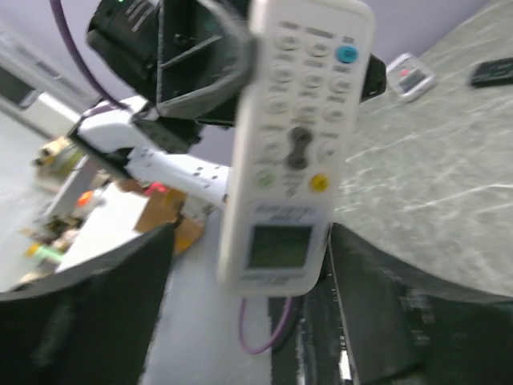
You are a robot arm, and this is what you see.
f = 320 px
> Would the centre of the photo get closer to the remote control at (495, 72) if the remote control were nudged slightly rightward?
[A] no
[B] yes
A
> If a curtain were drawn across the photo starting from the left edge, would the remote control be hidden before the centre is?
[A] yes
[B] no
B
